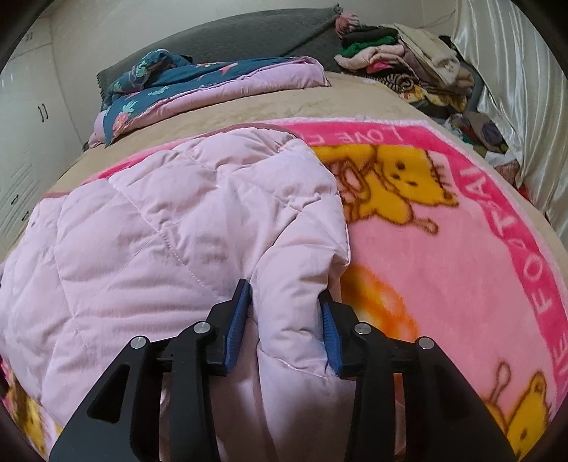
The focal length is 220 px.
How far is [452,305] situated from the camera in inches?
5.10

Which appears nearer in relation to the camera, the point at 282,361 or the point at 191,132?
the point at 282,361

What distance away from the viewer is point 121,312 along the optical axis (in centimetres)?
8.3

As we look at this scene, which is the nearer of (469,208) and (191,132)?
(469,208)

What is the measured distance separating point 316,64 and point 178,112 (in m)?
0.690

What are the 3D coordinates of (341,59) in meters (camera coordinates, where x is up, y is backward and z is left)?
(1.260, -1.164, -0.425)

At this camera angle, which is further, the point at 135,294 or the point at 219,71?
the point at 219,71

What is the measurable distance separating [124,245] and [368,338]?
0.446ft

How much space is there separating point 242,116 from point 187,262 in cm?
59.1

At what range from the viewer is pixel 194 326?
0.249ft

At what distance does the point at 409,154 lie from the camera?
0.858 ft

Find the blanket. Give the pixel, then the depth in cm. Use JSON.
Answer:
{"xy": [443, 248], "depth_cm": 16.9}

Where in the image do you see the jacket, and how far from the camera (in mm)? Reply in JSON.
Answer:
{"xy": [170, 231], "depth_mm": 120}

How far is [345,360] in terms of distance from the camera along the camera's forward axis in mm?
64

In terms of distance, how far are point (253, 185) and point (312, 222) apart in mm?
50

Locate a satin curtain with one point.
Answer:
(507,71)

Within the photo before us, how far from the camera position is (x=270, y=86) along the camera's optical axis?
2.598ft

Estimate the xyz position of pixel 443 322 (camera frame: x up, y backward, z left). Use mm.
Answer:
(-68, -123, -123)

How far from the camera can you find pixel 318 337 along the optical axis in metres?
0.089

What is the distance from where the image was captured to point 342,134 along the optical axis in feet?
1.179
